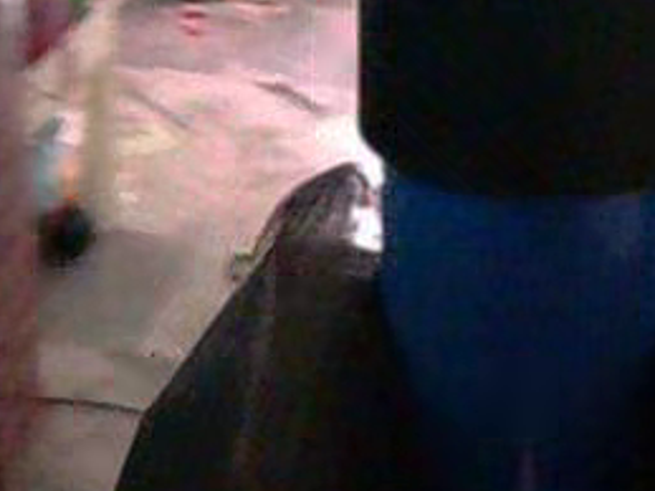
The surface at 413,358 has a depth from the camera of 0.070 m.
Measured from the camera, the surface at 562,426 is 0.069 m away.
The segment joining the surface at 469,302 and the surface at 266,289 has a length of 0.015 m.
The z-distance from the camera to the surface at 469,302 is 0.065 m.
Along the camera's viewing axis, the surface at 266,289 is 0.073 m out.
The surface at 562,191 appears at a camera distance of 0.060 m.
